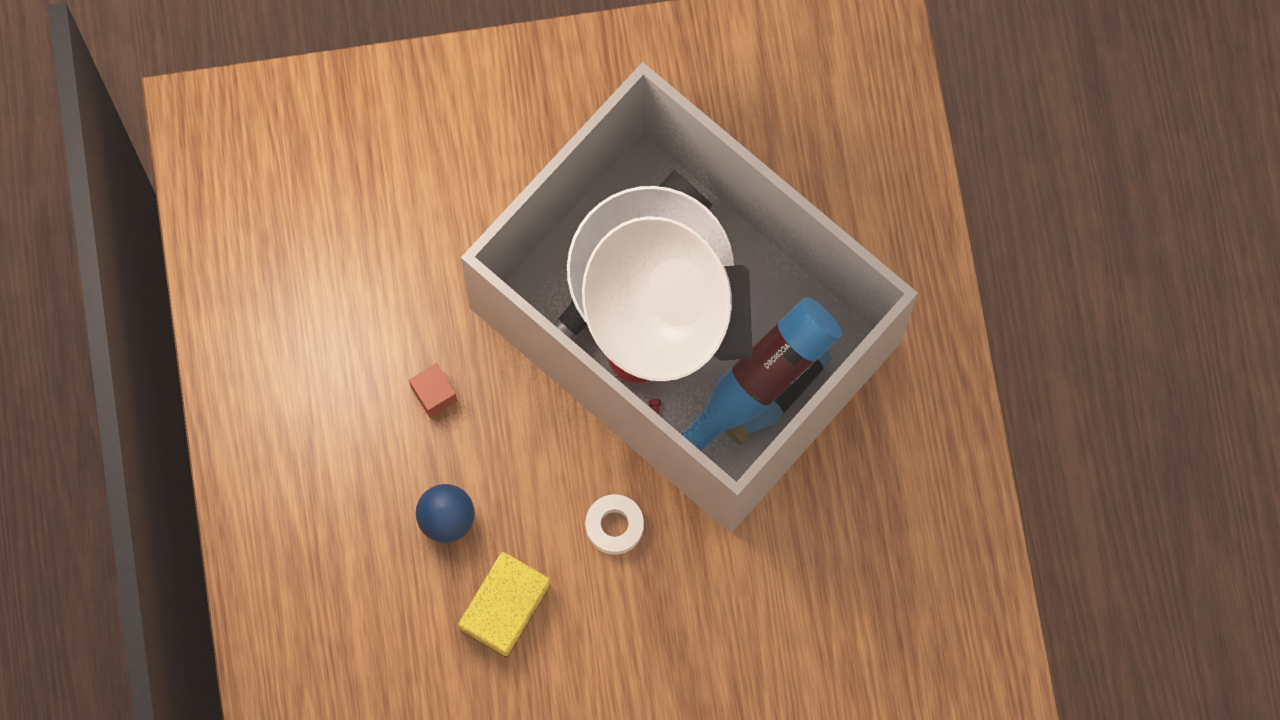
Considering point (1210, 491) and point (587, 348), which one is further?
point (1210, 491)

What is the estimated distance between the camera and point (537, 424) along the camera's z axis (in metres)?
3.880

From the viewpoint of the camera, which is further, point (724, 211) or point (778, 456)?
point (724, 211)

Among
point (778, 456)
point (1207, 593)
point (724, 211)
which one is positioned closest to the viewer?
point (778, 456)

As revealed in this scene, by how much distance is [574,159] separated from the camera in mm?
3766

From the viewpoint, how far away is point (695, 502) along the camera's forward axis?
385.6 centimetres

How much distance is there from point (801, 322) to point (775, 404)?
0.444 ft

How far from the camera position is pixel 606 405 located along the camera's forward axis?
3775 mm

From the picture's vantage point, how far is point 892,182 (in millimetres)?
3951

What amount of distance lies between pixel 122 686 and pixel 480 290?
110.5 centimetres

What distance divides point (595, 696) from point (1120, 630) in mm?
1077

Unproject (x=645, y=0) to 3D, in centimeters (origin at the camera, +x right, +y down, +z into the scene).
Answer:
(0.8, -51.3, 483.1)

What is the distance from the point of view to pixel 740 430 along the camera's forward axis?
12.581 feet

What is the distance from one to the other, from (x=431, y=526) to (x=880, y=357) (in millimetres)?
542

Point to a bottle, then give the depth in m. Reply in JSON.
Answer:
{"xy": [766, 371], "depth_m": 3.759}

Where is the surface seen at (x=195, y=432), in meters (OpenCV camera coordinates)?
(-0.508, 0.083, 3.876)

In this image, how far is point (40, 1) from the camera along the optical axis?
4826 millimetres

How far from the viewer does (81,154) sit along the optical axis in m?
3.690
